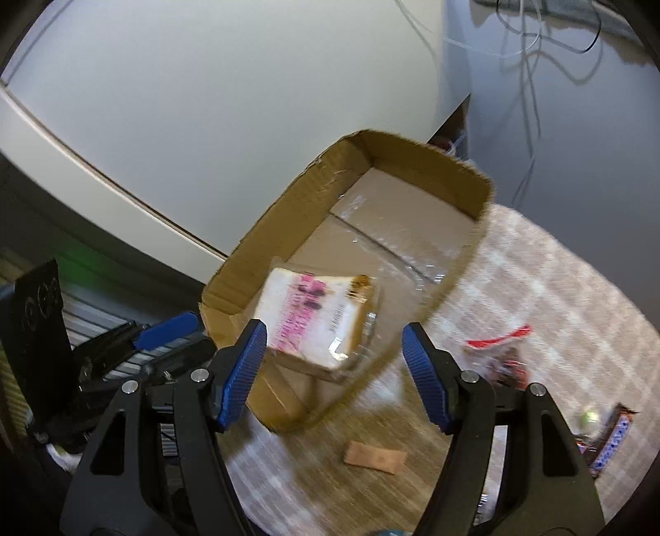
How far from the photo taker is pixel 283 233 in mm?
261

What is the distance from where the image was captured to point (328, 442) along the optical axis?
0.185 m

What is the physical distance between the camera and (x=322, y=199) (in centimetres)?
26.9

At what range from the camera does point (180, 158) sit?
0.192m

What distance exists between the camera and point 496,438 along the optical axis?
132 millimetres

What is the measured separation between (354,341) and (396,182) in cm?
17.3

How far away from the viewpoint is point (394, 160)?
24.7 cm

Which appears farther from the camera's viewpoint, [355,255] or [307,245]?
[307,245]

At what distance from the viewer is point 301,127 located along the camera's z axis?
0.859ft

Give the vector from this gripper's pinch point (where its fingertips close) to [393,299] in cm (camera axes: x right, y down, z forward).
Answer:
(5.2, -0.5, 8.5)

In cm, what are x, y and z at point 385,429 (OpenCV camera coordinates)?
(4.4, 13.6, 17.3)

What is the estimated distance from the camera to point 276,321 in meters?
0.212

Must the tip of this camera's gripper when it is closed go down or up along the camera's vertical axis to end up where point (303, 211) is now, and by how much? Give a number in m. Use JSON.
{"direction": "up", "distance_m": 0.090}

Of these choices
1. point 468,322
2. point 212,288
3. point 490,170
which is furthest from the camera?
point 490,170

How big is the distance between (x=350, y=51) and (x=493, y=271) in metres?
0.295

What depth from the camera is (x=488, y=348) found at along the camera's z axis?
0.166 metres

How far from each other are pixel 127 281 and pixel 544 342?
536 millimetres

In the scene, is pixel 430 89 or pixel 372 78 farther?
pixel 430 89

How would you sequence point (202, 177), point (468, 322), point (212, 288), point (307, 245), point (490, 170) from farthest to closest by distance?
point (490, 170), point (307, 245), point (212, 288), point (202, 177), point (468, 322)

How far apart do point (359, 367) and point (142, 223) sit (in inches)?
9.41

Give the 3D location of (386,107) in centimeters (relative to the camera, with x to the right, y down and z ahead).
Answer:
(8.2, -23.3, 32.6)

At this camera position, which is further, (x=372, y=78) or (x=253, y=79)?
(x=372, y=78)

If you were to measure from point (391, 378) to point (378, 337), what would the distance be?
3.7cm

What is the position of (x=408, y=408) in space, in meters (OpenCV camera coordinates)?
(0.062, 0.117, 0.173)

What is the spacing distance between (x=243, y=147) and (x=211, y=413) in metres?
0.242

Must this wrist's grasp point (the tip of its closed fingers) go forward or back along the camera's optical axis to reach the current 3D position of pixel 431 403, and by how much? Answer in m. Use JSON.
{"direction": "back", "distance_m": 0.057}

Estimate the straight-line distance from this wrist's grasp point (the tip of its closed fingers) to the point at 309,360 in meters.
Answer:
0.072
